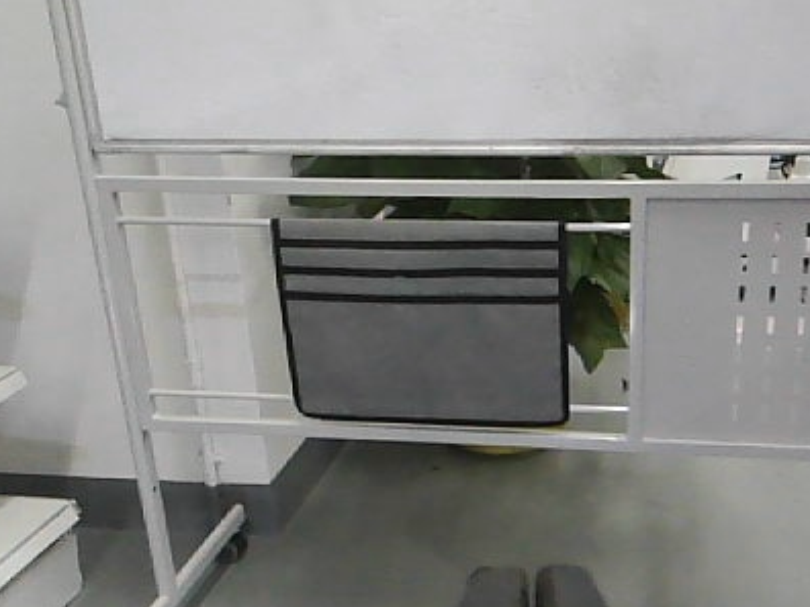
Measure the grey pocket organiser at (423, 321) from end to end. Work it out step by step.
Physical size ≈ 39.3 cm
Endpoints: (285, 321), (565, 321)
Size in pixels = 565 - 285 = 280 px
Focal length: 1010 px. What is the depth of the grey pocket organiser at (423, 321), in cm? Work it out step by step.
Distance from the camera = focal length * physical size / size in pixels = 1010 * 39.3 / 280 = 141.8 cm
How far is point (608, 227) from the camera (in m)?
1.328
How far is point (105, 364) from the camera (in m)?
1.912
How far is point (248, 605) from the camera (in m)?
1.780
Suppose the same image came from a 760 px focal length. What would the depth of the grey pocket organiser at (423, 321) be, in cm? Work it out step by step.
Distance from the camera = focal length * physical size / size in pixels = 760 * 39.3 / 280 = 106.7 cm
